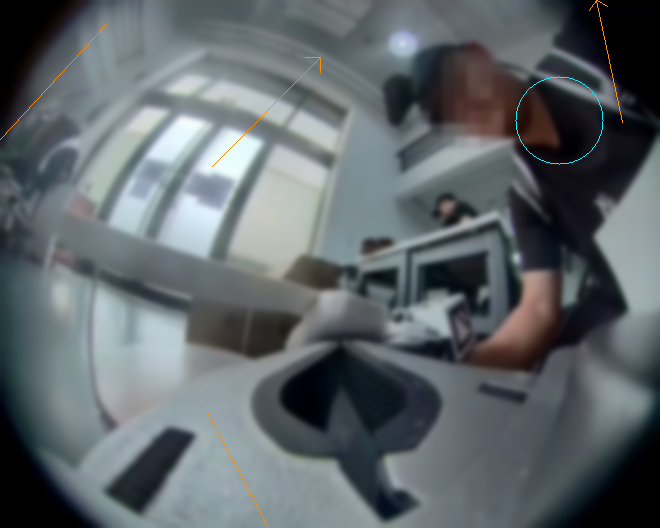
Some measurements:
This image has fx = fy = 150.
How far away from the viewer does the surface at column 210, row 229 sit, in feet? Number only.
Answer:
5
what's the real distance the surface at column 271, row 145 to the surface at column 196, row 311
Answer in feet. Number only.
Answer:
8
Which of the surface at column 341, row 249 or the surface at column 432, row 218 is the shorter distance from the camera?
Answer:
surface at column 341, row 249
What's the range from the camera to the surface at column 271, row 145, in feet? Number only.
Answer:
6
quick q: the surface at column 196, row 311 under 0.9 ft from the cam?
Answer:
No
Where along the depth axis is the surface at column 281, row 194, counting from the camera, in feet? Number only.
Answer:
6
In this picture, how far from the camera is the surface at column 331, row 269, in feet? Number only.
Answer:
3
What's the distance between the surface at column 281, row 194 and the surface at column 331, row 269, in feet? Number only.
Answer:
5
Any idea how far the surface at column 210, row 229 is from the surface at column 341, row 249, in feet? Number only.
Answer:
5
